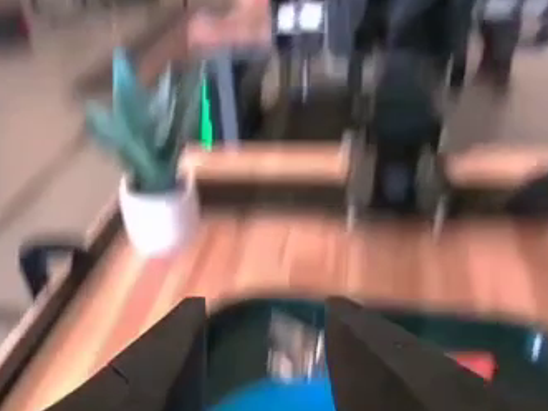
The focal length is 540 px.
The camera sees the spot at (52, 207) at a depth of 2.500 m.
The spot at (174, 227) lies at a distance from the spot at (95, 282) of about 0.117 m.
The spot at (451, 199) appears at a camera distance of 0.711 m.
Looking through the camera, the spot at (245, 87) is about 1.864 m away.
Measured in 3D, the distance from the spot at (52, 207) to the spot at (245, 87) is 1.234 m.
